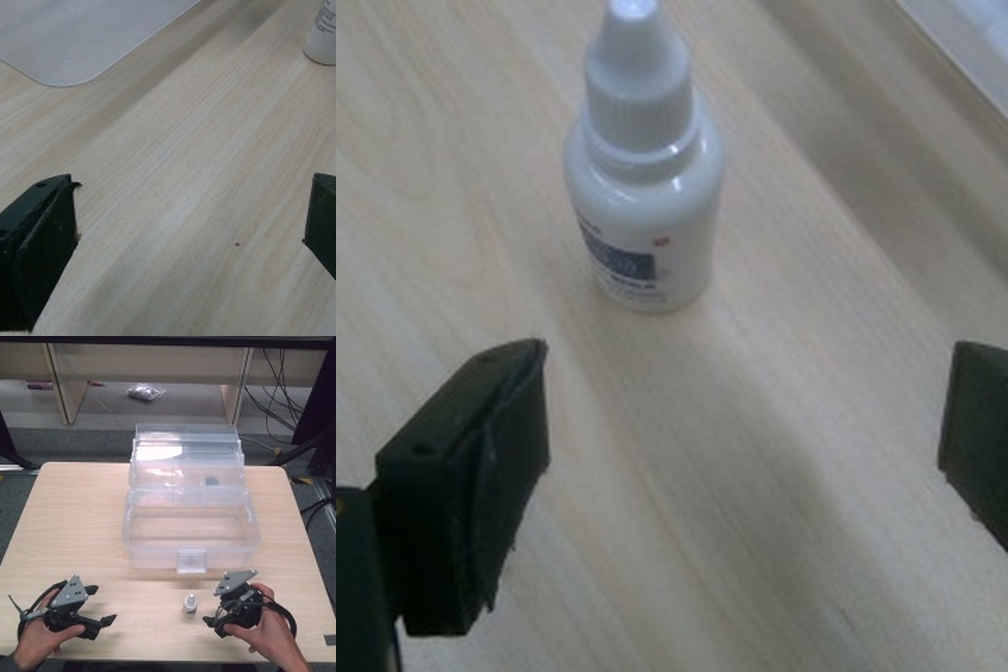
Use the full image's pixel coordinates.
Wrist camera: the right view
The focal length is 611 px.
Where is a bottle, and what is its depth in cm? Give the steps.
Location: (639, 182)
Endpoints: (563, 157), (723, 157)
Apparent size = 723 - 563 = 160 px
Real size ≈ 2.9 cm
Depth = focal length × real size / apparent size = 611 × 2.9 / 160 = 11.1 cm
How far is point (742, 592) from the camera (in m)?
0.14
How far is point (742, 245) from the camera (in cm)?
16.2
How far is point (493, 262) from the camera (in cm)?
16.0
